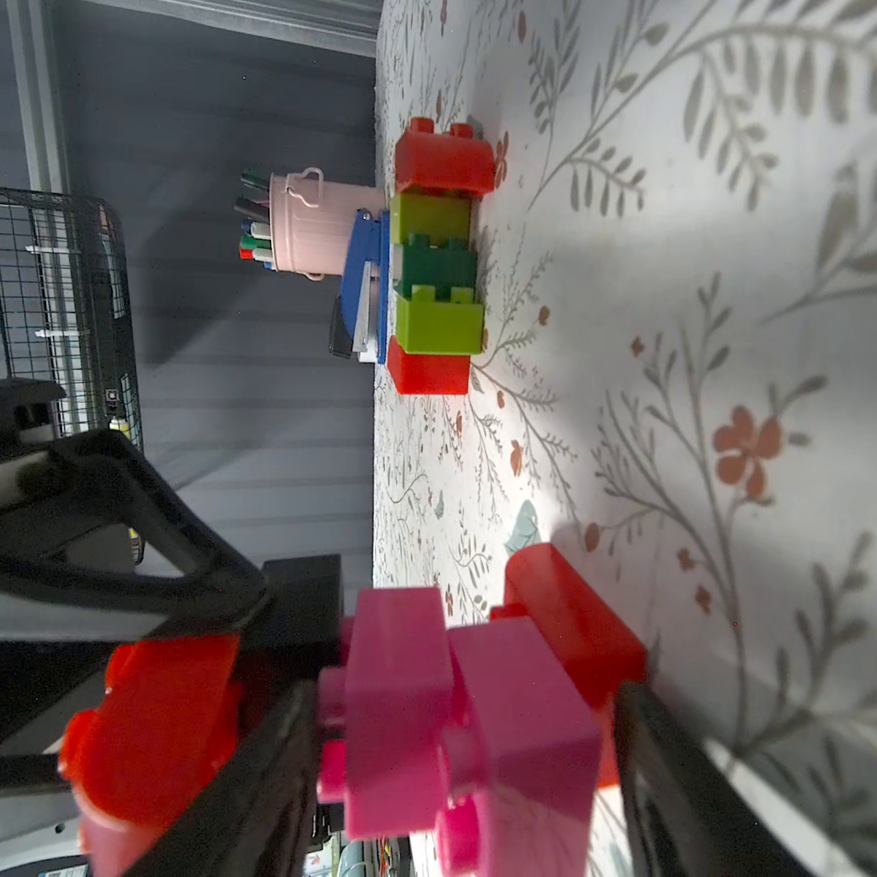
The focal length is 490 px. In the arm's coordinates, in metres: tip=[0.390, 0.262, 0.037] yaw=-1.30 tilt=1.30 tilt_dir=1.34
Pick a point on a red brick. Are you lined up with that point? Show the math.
Red brick: pixel (574, 630)
Where the gripper would land if it went straight down: (480, 711)
Error right in the image ≈ -0.003 m
Error up in the image ≈ 0.011 m
Image right, in the arm's axes = (cos(yaw), sin(yaw)) = (cos(-1.30), sin(-1.30)) = (0.267, -0.964)
Image up, in the arm's axes = (-sin(yaw), cos(yaw)) = (0.964, 0.267)
Move = error right * image right + error up * image up = -0.003 * (0.267, -0.964) + 0.011 * (0.964, 0.267) = (0.010, 0.006) m
Target = tip + move = (0.390, 0.262) + (0.010, 0.006) = (0.400, 0.268) m
Length of the move = sqrt(0.010^2 + 0.006^2) = 0.012 m
Lined up (within 0.02 m)? 0.012 < 0.02, so yes
